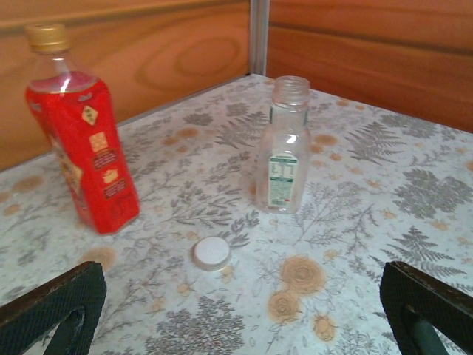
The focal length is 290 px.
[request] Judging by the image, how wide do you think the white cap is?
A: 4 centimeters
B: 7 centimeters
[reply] A
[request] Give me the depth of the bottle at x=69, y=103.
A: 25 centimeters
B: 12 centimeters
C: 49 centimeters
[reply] A
